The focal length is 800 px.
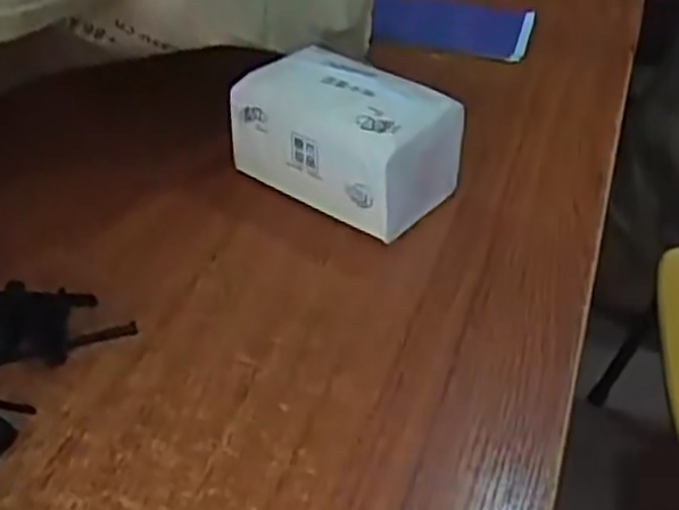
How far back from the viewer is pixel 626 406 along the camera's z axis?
1.15 meters

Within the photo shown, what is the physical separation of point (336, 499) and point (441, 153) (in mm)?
241

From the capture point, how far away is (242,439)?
15.36 inches

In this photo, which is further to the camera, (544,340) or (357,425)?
(544,340)

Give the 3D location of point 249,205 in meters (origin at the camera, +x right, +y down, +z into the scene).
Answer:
(-0.061, -0.034, 0.548)

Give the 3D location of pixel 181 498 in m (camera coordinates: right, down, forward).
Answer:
(-0.072, 0.110, 0.367)

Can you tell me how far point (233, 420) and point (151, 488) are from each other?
0.05 meters

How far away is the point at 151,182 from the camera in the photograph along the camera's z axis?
56.1 cm

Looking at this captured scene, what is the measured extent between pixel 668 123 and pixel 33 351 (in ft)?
3.42

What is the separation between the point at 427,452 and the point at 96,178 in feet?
1.00

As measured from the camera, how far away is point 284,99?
1.684 ft

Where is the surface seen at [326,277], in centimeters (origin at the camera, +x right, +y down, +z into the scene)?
(-0.7, 1.3, 48.2)

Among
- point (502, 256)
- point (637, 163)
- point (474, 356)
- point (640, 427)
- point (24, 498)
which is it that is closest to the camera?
point (24, 498)

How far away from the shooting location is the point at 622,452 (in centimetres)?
99.6

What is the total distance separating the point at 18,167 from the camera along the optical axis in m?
0.55

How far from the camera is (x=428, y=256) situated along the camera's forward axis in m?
0.50

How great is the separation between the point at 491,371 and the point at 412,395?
0.162ft

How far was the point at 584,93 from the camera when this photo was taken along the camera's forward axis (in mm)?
755

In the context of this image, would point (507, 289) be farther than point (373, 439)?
Yes

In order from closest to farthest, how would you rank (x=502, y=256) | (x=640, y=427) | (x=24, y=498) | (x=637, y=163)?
(x=24, y=498) → (x=502, y=256) → (x=640, y=427) → (x=637, y=163)

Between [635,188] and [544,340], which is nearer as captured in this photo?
[544,340]

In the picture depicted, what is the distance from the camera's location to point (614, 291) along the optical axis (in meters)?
1.17

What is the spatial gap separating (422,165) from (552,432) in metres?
0.19
